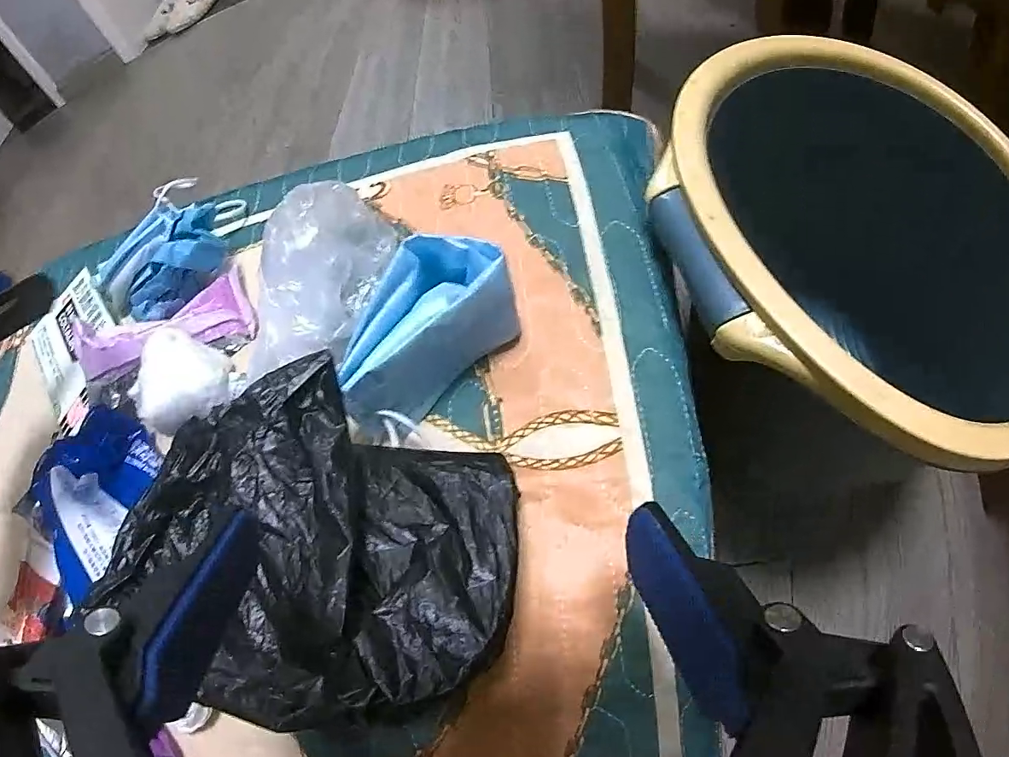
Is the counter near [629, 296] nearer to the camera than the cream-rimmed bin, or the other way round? The cream-rimmed bin
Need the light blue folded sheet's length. 7.4 cm
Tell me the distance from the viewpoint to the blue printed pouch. 20.5 cm
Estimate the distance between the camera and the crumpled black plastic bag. 14.9 cm
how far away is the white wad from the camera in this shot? 18.2 cm
